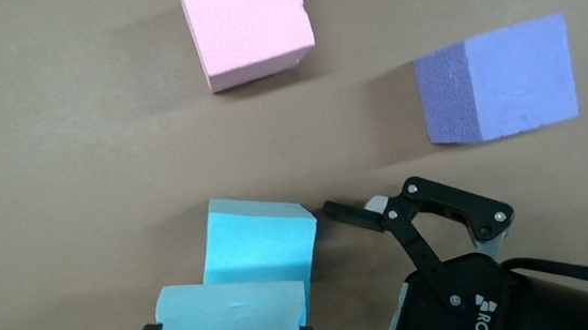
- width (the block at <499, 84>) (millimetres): 60
